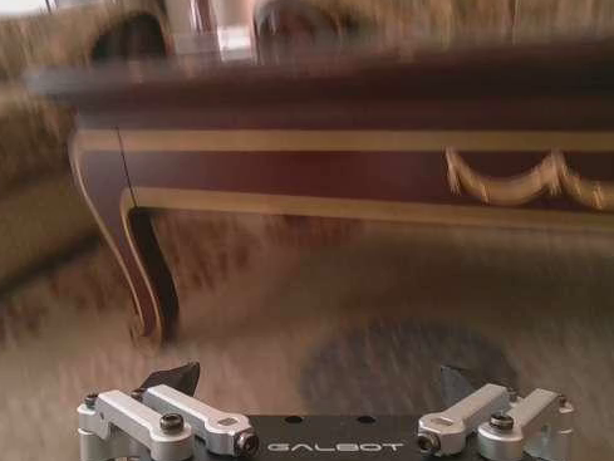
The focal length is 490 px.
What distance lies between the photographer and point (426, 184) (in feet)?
1.902

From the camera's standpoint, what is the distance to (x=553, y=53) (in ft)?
1.490

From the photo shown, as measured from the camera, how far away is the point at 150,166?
71.1 cm

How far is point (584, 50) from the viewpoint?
44.5 cm

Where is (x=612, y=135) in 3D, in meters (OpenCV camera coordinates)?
(0.298, -0.093, 0.489)

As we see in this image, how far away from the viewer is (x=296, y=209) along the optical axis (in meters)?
0.657

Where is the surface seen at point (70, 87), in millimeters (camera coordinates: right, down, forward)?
(-321, -194, 666)

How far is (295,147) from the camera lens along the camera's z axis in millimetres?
620

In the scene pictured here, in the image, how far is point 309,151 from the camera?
61.5 centimetres

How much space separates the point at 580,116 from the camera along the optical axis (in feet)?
1.615

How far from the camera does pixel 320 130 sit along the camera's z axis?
1.962 feet

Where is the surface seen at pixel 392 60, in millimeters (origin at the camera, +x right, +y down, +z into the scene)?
(86, -172, 511)
